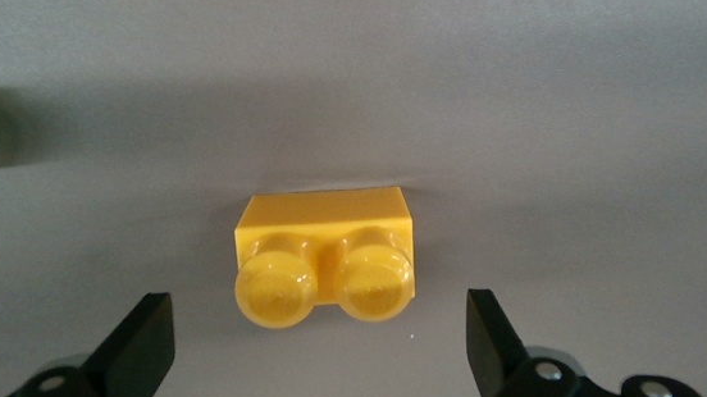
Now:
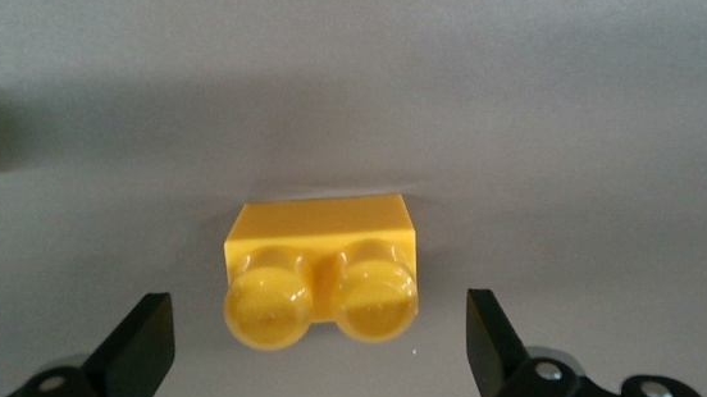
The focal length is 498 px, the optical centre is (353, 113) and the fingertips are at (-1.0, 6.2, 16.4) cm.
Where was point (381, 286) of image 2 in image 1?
[380, 269]
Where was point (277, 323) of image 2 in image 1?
[284, 302]
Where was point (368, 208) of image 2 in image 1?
[368, 199]
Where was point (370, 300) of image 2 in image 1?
[370, 282]
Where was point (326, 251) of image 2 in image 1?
[329, 238]
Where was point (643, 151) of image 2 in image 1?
[628, 147]
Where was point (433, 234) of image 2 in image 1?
[430, 224]
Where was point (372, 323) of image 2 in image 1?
[372, 303]
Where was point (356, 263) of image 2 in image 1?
[357, 248]
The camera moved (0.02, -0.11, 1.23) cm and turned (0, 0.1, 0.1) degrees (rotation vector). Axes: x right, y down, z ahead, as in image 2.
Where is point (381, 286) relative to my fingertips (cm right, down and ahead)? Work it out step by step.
Match in image 1: (380, 269)
Lens distortion: small
Corrected for the turn = (380, 269) rotated by (0, -0.1, -0.1) degrees = (379, 269)
Parallax in y = 269 - 286 = -17 px
Pixels from centre = 269 - 113 = 156 px
Depth = (focal length * move down - pixels from centre * move ahead) / parallax = (498 * (-0.11) - 156 * 1.23) / (-17) = (-54.78 - 191.88) / (-17) = -246.66 / (-17) = 14.5 cm
Right of the camera = (x - centre x) * depth / focal length = (381 - 353) * 14.5 / 498 = 0.8 cm
Down from the camera = (y - centre y) * depth / focal length = (286 - 113) * 14.5 / 498 = 5.0 cm
Offset = (right, down, depth) - fingertips = (0.8, 5.0, 14.5) - (-1.0, 6.2, 16.4) = (1.8, -1.2, -1.9) cm
Would the fingertips close on that exact spot? maybe
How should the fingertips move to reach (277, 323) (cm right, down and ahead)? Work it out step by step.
Match in image 1: (284, 302)
Lens distortion: small
Corrected for the turn = (284, 302) rotated by (0, -0.1, -0.1) degrees = (283, 302)
Parallax in y = 302 - 323 = -21 px
Pixels from centre = 302 - 113 = 189 px
Depth = (focal length * move down - pixels from centre * move ahead) / parallax = (498 * (-0.11) - 189 * 1.23) / (-21) = (-54.78 - 232.47) / (-21) = -287.25 / (-21) = 13.7 cm
Right of the camera = (x - centre x) * depth / focal length = (277 - 353) * 13.7 / 498 = -2.1 cm
Down from the camera = (y - centre y) * depth / focal length = (323 - 113) * 13.7 / 498 = 5.8 cm
Offset = (right, down, depth) - fingertips = (-2.1, 5.8, 13.7) - (-1.0, 6.2, 16.4) = (-1.1, -0.4, -2.7) cm
Would the fingertips close on that exact spot? maybe
